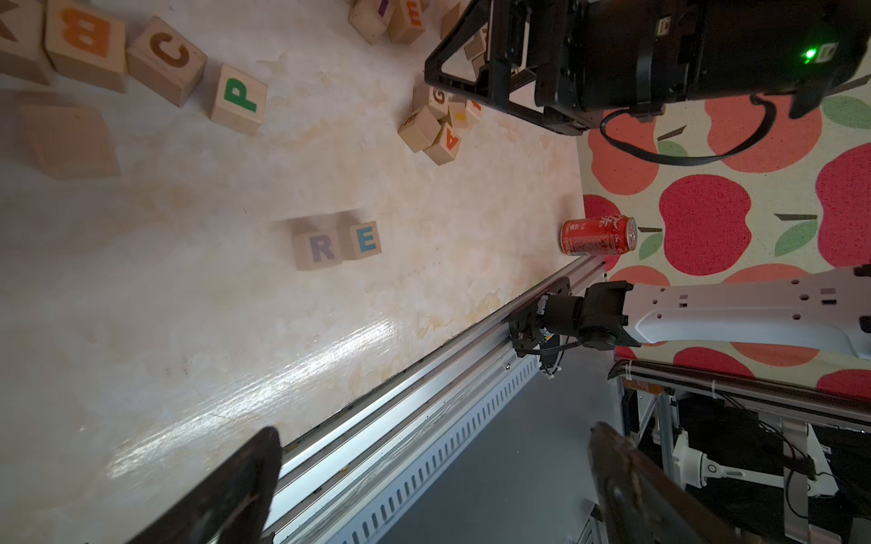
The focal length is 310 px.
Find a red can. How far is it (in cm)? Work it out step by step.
Pixel: (597, 235)
Edges: (598, 217), (599, 254)
Apparent size = sqrt((599 - 598)^2 + (254 - 217)^2) = 37 px
Real size ≈ 6.1 cm
Distance = focal length * real size / apparent size = 310 * 6.1 / 37 = 51.1 cm
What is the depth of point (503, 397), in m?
0.461
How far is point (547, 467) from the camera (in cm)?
54.6
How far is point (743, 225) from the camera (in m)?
0.546
